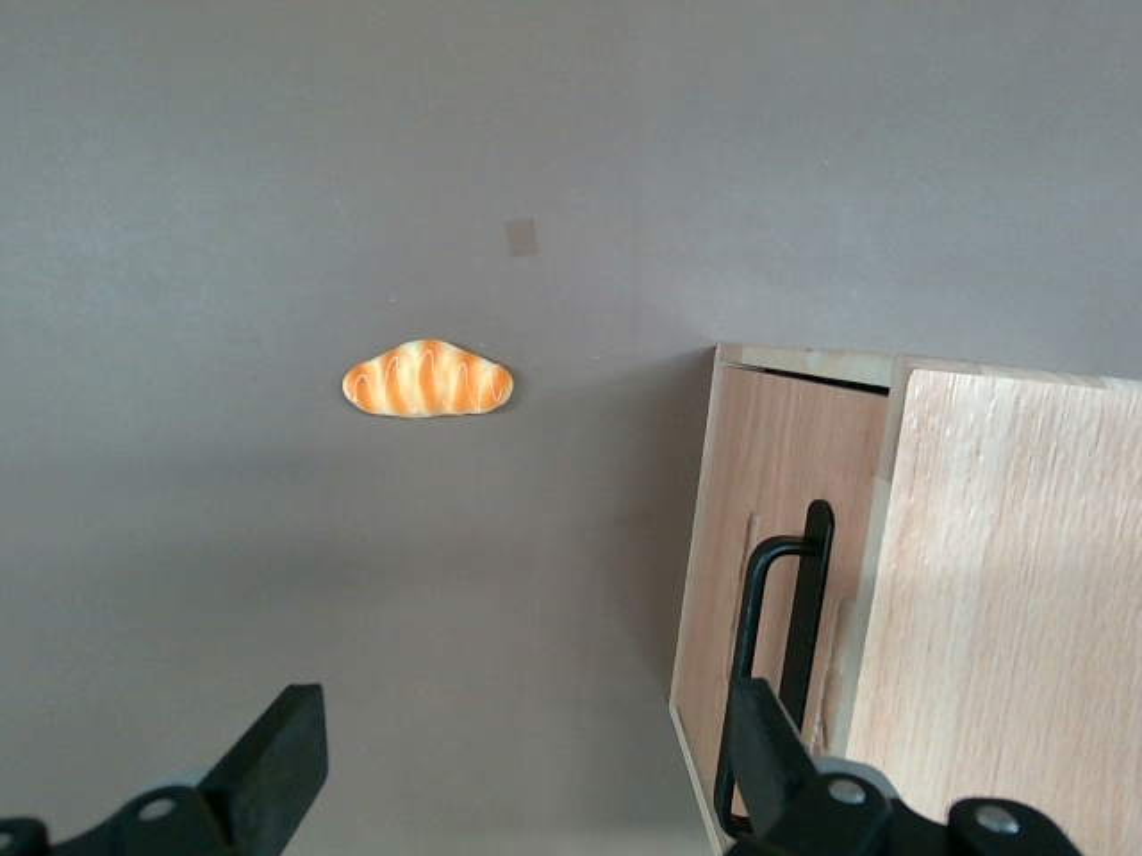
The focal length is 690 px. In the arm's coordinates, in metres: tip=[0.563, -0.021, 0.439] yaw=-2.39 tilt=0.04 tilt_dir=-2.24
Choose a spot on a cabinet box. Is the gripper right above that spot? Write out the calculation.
Cabinet box: pixel (1017, 591)
Where the gripper would land: (539, 417)
Gap right in the image ~ 0.201 m
Gap up in the image ~ -0.033 m
Image right, in the arm's axes = (cos(yaw), sin(yaw)) = (cos(-2.39), sin(-2.39)) = (-0.731, -0.683)
Image up, in the arm's axes = (-sin(yaw), cos(yaw)) = (0.683, -0.731)
Move = gap right * image right + gap up * image up = 0.201 * (-0.731, -0.683) + (-0.033) * (0.683, -0.731) = (-0.169, -0.113) m
New position = tip + move = (0.563, -0.021) + (-0.169, -0.113) = (0.394, -0.134) m
Length of the move = sqrt((-0.169)**2 + (-0.113)**2) = 0.203 m
Lined up (within 0.02 m)? 0.203 >= 0.02, so no
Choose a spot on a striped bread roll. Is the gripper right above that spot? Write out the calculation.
Striped bread roll: pixel (430, 378)
Where the gripper would land: (539, 417)
Gap right in the image ~ -0.085 m
Gap up in the image ~ 0.037 m
Image right, in the arm's axes = (cos(yaw), sin(yaw)) = (cos(-2.39), sin(-2.39)) = (-0.731, -0.683)
Image up, in the arm's axes = (-sin(yaw), cos(yaw)) = (0.683, -0.731)
Move = gap right * image right + gap up * image up = -0.085 * (-0.731, -0.683) + 0.037 * (0.683, -0.731) = (0.087, 0.031) m
New position = tip + move = (0.563, -0.021) + (0.087, 0.031) = (0.650, 0.010) m
Length of the move = sqrt(0.087**2 + 0.031**2) = 0.092 m
Lined up (within 0.02 m)? 0.092 >= 0.02, so no
